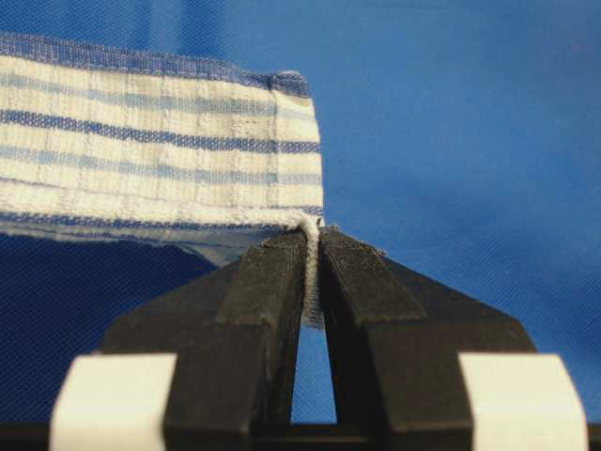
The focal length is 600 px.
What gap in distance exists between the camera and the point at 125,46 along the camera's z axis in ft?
0.757

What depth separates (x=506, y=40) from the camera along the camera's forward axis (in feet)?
0.928

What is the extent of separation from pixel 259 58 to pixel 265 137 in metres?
0.042

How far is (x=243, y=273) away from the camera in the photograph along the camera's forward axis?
0.340ft

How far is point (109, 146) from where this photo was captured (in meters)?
0.212

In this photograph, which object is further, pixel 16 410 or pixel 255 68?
pixel 255 68

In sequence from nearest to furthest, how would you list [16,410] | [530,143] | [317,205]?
[16,410] → [317,205] → [530,143]

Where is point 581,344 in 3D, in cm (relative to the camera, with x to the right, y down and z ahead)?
(12.1, 5.1, 24.6)

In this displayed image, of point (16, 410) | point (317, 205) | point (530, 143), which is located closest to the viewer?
point (16, 410)

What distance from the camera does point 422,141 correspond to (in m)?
0.254

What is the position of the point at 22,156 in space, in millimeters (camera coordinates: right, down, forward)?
(-91, -22, 203)

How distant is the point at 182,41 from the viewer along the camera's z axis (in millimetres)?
238

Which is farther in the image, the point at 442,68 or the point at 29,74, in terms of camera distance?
the point at 442,68

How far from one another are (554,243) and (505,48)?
0.095m

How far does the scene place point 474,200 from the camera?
0.253 m

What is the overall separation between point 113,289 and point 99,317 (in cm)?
1.0

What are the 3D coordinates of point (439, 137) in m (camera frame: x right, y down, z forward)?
(0.064, -0.036, 0.257)

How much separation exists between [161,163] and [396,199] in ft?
0.311

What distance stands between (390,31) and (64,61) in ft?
0.456

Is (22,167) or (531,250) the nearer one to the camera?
(22,167)

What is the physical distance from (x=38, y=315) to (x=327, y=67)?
0.149 meters

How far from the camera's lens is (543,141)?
0.892 feet

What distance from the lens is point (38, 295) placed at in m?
0.196
